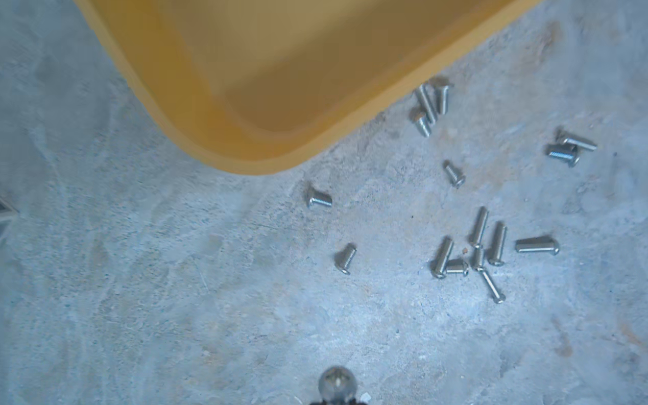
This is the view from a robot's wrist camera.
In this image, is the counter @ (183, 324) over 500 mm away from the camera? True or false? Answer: False.
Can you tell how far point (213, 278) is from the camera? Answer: 22 cm.
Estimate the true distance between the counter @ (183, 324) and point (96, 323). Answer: Just about 6 cm.
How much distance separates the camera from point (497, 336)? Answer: Roughly 21 cm.
